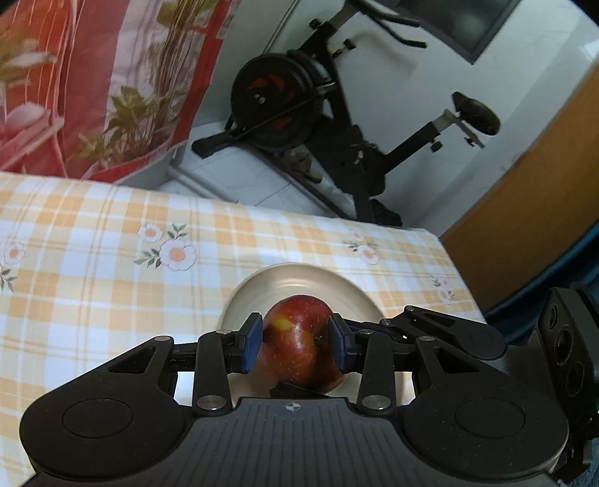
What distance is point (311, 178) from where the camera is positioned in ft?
4.61

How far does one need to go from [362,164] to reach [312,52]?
526mm

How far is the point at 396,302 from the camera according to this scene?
1.205ft

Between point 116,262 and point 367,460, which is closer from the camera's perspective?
point 367,460

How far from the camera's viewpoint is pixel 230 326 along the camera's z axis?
0.22m

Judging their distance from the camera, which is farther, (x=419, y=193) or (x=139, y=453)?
(x=419, y=193)

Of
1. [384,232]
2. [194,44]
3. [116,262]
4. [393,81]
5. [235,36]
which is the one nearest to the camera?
[116,262]

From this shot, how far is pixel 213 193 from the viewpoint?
1067 mm

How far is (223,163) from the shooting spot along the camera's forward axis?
1227mm

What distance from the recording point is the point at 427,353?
0.08 m

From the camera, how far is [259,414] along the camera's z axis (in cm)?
5.6

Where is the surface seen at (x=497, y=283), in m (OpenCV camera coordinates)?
(0.671, 0.097, 0.736)

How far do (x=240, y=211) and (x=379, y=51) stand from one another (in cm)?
121.7

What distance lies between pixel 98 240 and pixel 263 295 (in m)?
0.17

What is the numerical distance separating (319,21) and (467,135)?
2.451 feet

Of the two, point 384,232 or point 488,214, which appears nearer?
point 384,232

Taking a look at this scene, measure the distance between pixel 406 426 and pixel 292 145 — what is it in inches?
50.06

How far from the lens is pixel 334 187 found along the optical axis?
1.48 m

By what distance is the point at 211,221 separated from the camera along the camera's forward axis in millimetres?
312

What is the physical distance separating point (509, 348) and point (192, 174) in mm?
1118

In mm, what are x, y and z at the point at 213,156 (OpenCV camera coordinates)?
(-374, -457, 1221)

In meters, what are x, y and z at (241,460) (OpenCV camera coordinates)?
(-0.010, 0.039, 0.042)

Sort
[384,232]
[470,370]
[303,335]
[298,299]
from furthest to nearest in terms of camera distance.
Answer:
1. [384,232]
2. [298,299]
3. [303,335]
4. [470,370]
